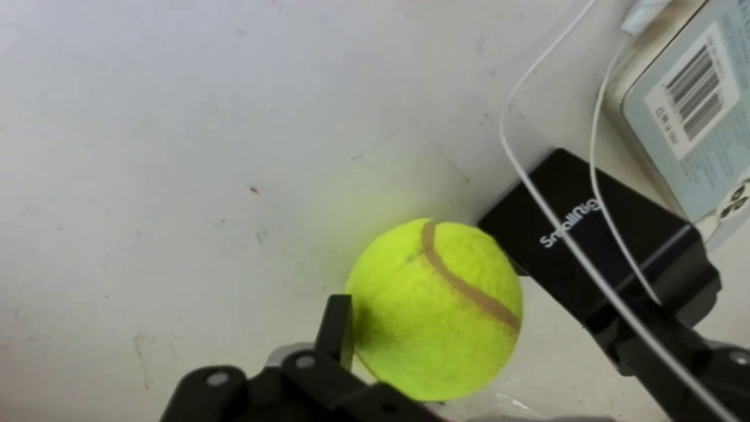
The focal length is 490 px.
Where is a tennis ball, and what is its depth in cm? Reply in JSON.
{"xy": [434, 290], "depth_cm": 15.5}
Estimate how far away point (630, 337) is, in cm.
15.2
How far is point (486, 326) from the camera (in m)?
0.158
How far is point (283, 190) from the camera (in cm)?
15.7
